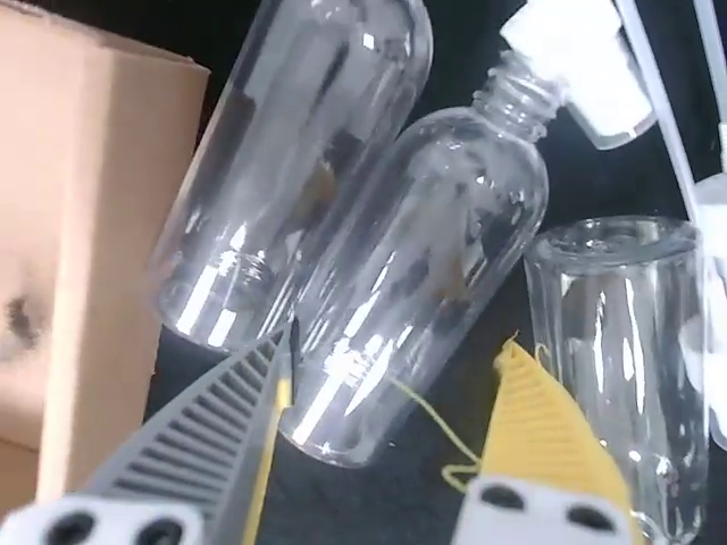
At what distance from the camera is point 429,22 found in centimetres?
14.5

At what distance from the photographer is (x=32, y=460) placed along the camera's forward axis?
20.0 cm

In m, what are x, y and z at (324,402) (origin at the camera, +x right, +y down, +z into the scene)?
(-0.007, 0.037, 0.138)

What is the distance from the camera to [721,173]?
14.7cm

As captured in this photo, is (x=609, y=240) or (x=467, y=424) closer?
(x=609, y=240)

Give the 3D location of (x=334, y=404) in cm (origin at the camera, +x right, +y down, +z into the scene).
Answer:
(-0.4, 3.7, 13.8)

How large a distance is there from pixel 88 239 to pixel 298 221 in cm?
5.0

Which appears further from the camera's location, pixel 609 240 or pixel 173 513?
pixel 609 240

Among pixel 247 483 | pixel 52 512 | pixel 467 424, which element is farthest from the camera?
pixel 467 424

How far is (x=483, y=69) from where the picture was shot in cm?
14.7

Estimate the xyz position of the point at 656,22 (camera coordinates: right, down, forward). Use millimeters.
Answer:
(83, -66, 140)

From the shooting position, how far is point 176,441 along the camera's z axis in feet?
0.29

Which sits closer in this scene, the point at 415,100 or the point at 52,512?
the point at 52,512

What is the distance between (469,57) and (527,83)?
24 millimetres

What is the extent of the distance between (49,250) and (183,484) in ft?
0.41

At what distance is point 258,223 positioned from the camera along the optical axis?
0.14m

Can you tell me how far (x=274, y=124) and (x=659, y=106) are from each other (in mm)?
105

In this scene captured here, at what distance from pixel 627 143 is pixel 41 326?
199mm

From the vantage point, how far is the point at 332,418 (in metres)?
0.14

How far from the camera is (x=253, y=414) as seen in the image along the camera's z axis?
103mm

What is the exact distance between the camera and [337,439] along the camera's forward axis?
141 mm

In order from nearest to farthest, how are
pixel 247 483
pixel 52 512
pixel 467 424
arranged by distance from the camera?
pixel 52 512 < pixel 247 483 < pixel 467 424

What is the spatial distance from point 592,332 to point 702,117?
0.235 ft
